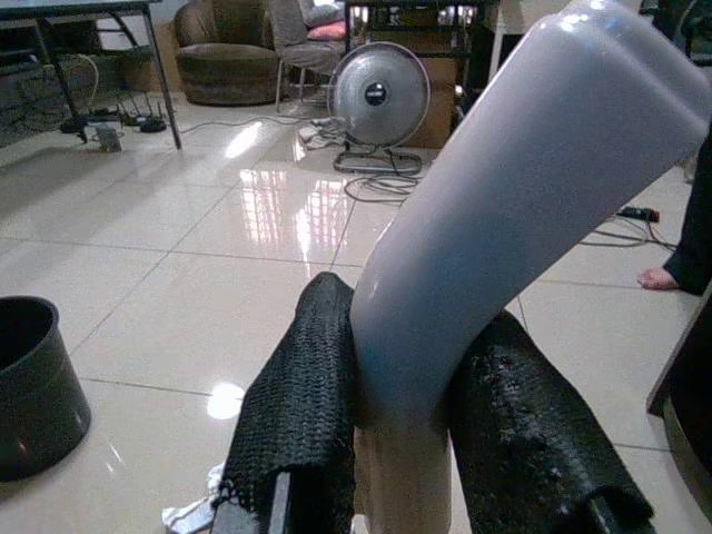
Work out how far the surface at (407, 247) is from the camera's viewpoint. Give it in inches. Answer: Around 2.7in.
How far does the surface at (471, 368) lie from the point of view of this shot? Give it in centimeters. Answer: The camera is 6.8cm from the surface at (471, 368).
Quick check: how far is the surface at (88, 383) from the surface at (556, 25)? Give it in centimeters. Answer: Around 105.6cm, point to point.
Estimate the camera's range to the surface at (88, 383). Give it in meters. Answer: Somewhere near 0.912m.
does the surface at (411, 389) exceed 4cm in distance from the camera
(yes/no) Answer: Yes.
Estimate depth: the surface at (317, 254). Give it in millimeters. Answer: Maybe 1318mm.
